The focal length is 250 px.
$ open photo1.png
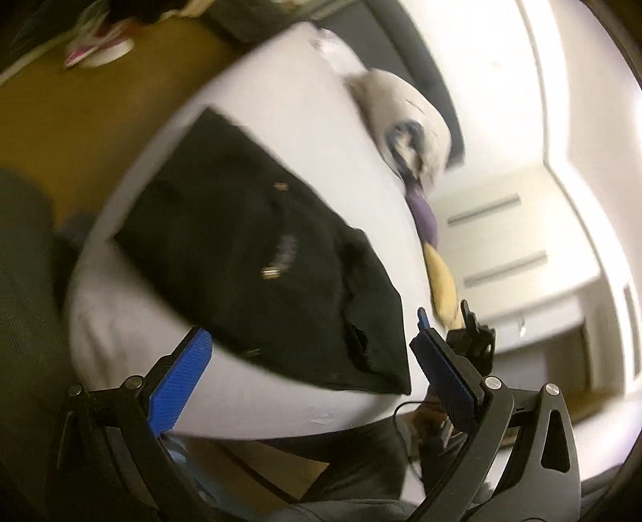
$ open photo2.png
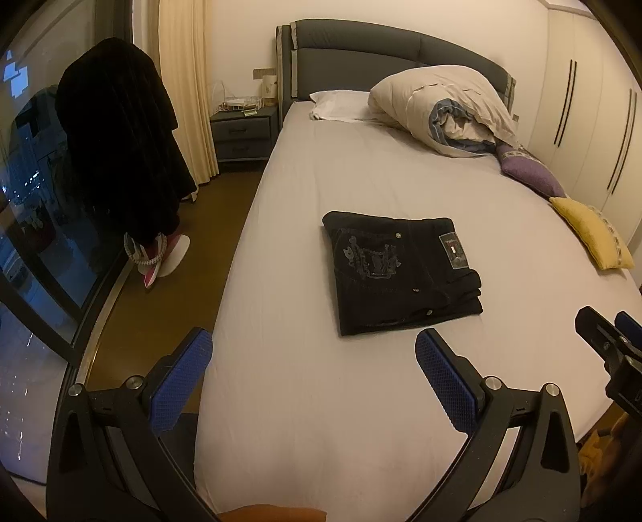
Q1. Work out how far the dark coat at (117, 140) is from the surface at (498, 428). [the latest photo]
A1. 1.018 metres

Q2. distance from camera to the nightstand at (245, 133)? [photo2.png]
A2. 1.522 metres

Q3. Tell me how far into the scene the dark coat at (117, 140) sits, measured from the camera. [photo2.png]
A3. 0.576 metres

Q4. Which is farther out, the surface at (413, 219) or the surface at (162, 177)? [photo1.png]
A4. the surface at (413, 219)

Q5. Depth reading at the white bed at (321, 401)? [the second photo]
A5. 0.276 metres

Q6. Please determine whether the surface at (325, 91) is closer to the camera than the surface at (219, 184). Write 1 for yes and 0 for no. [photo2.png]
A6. 1

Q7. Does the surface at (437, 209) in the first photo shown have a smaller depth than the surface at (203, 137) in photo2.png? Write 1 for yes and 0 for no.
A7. 0

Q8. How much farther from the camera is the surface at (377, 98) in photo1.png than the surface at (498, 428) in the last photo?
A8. 0.940 metres

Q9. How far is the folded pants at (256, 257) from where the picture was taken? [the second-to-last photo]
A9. 0.214 metres

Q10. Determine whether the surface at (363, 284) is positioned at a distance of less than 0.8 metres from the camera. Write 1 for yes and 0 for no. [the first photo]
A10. 1

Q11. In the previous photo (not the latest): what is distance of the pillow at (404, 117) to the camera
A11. 0.911 metres

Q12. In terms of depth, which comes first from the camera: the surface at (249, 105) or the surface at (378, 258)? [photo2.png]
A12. the surface at (378, 258)

